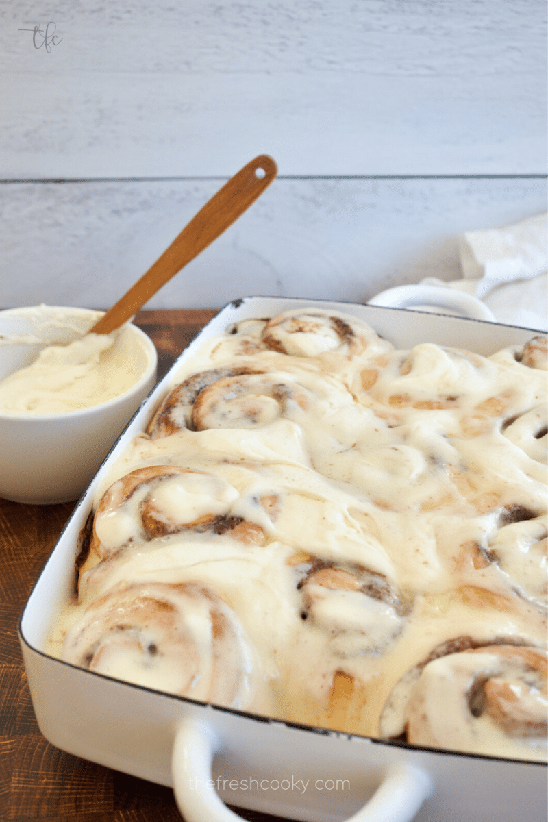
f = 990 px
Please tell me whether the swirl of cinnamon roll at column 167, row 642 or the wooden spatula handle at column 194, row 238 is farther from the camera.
The wooden spatula handle
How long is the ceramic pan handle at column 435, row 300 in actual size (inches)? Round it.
Around 3 inches
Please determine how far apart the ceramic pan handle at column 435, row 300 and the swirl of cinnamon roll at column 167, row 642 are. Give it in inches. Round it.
Around 15 inches
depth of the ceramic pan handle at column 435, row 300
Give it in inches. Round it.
Around 28 inches
